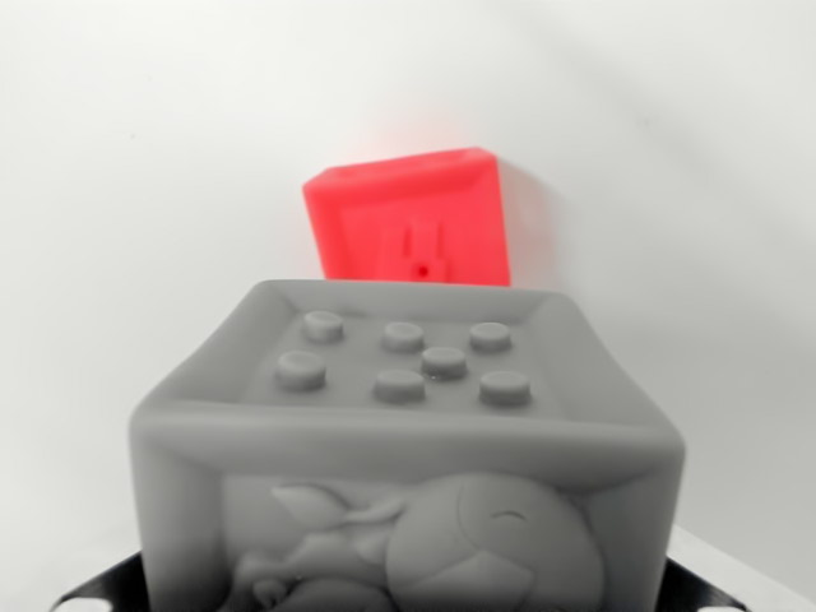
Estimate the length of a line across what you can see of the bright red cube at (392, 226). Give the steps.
Actual size ≈ 5.5 cm
Opposite edges: (314, 235), (504, 214)
Size in the image = √((504 - 314)² + (235 - 214)²) = 191 px
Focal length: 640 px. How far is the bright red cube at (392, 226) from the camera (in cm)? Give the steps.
Depth = focal length × actual size / size in the image = 640 × 5.5 / 191 = 18.4 cm
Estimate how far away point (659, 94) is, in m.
0.22
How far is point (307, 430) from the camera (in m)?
0.07
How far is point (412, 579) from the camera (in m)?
0.07
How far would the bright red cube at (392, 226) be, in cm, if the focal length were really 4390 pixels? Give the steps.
Depth = focal length × actual size / size in the image = 4390 × 5.5 / 191 = 126.4 cm
